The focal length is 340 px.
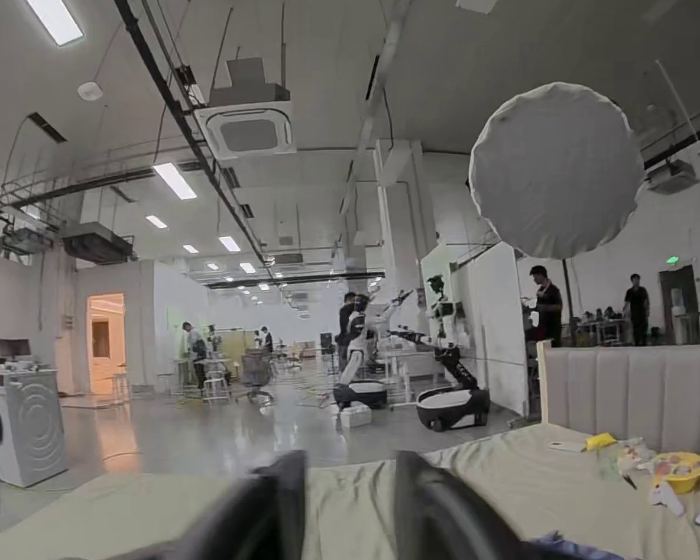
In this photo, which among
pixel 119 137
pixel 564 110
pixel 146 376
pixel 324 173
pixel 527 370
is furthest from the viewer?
pixel 324 173

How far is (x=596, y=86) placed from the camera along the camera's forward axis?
15.083 feet

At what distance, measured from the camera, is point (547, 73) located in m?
4.62

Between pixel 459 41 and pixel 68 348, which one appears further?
pixel 68 348

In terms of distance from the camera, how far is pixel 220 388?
5.75 m

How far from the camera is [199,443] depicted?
121.62 inches

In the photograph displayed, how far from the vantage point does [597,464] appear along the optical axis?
0.77 m

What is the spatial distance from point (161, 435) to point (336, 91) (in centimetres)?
598.2

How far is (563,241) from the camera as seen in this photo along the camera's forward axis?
4.610ft

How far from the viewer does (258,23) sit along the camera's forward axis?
379.3cm

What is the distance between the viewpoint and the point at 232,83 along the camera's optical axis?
4.80 metres

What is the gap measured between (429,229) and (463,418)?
181.70 inches

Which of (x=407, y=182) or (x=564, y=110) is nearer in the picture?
(x=564, y=110)

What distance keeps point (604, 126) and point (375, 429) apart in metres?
3.28

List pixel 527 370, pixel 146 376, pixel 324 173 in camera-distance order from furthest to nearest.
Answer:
pixel 324 173 → pixel 146 376 → pixel 527 370

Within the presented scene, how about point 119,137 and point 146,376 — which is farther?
point 146,376

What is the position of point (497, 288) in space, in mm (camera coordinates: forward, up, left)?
(3340, -68, -1556)

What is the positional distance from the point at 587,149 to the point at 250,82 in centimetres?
530.2

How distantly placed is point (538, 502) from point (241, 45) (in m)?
5.83

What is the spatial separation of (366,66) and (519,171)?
474.3 cm

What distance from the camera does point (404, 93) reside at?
5.54 m

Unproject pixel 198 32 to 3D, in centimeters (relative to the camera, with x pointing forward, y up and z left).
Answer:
(368.6, 360.3, 213.6)

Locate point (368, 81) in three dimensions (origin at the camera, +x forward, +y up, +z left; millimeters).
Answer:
(5271, 3476, -322)
